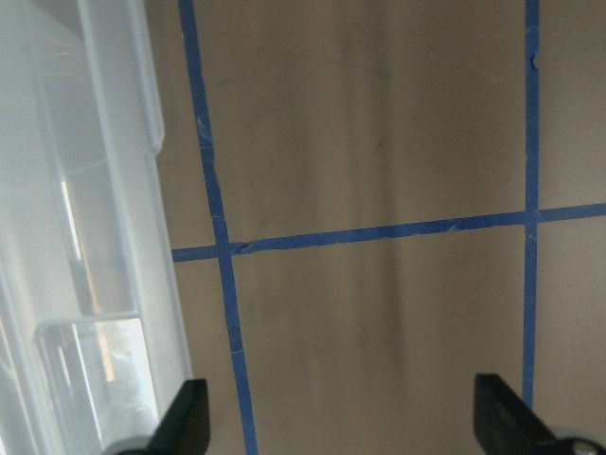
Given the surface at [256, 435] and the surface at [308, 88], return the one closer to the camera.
surface at [308, 88]
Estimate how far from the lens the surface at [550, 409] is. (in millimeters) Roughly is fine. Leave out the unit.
378
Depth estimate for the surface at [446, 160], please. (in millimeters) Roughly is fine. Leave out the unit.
325
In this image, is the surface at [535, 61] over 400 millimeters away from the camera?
No
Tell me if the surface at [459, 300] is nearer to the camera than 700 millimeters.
Yes
